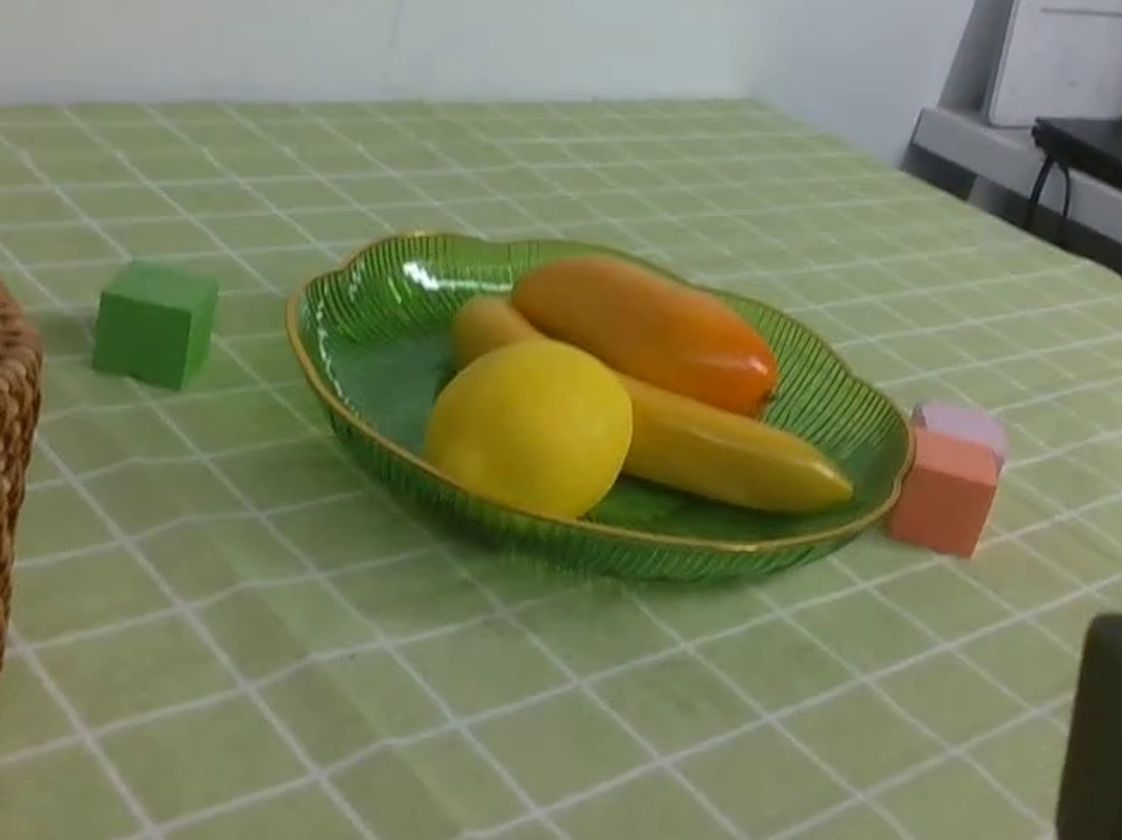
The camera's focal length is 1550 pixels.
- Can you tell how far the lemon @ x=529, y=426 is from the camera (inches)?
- 20.7 in
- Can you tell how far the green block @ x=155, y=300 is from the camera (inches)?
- 22.9 in
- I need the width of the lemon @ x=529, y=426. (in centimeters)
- 6.7 cm
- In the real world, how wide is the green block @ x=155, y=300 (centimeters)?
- 4.2 cm
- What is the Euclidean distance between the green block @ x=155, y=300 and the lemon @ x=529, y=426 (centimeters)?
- 15.9 cm
